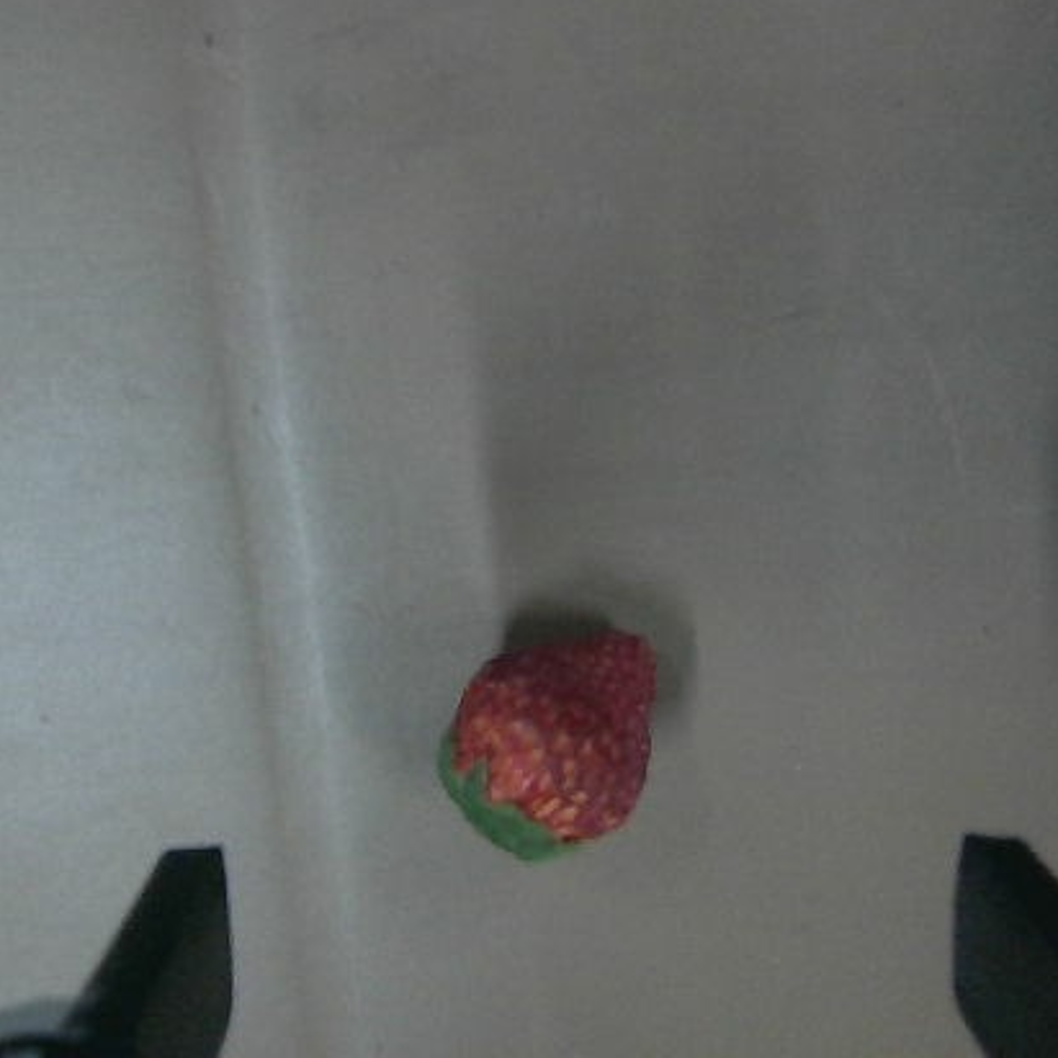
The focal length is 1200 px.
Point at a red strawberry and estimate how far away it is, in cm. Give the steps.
Position in the image: (547, 750)
Edges: (548, 647), (548, 855)
Apparent size = 855 - 647 = 208 px
Physical size ≈ 3.0 cm
Depth = focal length × physical size / apparent size = 1200 × 3.0 / 208 = 17.3 cm
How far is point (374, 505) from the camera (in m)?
0.195
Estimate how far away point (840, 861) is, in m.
0.208
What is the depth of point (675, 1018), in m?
0.215
